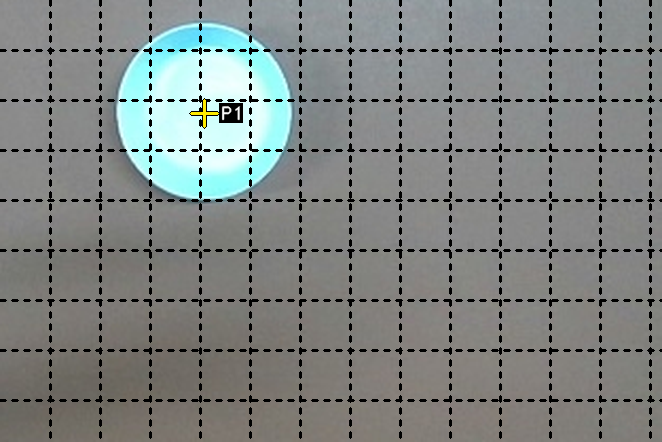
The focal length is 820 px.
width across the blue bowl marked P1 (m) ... 0.13
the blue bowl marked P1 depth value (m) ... 0.60
